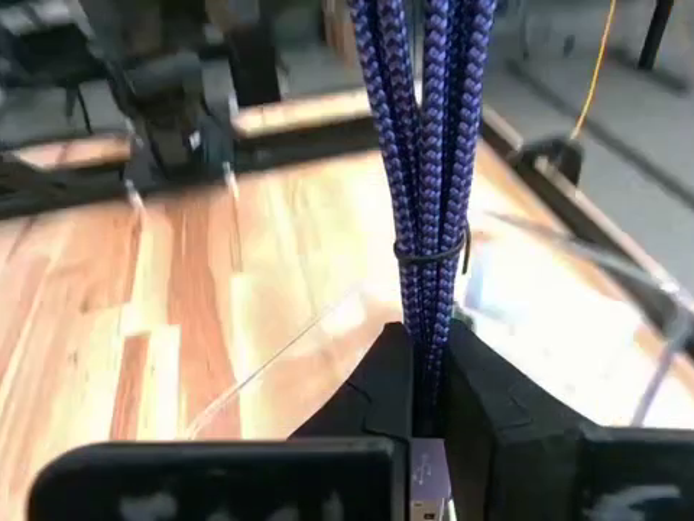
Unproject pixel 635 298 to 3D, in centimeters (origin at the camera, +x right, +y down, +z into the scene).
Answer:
(23.4, 3.1, 36.4)

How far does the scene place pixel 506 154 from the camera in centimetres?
52.8

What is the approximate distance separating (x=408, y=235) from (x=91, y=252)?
47.4 centimetres

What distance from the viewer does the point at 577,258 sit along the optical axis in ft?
1.33

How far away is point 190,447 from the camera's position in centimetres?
3.5

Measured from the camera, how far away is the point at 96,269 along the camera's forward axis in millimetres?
462

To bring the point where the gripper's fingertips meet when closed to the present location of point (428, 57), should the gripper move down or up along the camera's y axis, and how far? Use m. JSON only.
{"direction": "up", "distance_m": 0.051}

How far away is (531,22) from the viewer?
3020mm

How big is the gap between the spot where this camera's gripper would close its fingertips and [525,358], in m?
0.26

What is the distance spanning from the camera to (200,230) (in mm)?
491

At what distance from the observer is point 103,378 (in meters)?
0.36

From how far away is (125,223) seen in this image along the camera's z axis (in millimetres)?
513

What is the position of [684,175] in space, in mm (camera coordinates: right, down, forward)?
(1473, -369, 1933)

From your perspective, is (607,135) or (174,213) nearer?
(174,213)

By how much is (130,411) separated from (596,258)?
395mm

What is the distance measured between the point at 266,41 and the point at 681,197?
1805 mm

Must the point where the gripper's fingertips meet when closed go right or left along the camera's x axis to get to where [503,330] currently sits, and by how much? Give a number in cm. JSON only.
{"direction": "right", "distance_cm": 10.5}

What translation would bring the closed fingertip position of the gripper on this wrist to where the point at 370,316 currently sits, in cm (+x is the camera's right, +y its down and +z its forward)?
(0.3, 2.7, 27.7)

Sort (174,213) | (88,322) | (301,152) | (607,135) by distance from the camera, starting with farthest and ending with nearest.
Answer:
1. (607,135)
2. (301,152)
3. (174,213)
4. (88,322)

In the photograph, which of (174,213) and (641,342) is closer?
(641,342)

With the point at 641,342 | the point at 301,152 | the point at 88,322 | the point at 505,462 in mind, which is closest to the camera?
the point at 505,462

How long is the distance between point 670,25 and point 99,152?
4038 millimetres

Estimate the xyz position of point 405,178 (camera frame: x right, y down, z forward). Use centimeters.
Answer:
(1.1, -1.5, 8.4)

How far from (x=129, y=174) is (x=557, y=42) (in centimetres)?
334.7

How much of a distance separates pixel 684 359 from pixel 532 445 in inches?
14.06

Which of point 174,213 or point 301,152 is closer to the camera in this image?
point 174,213

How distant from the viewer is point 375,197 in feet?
1.67
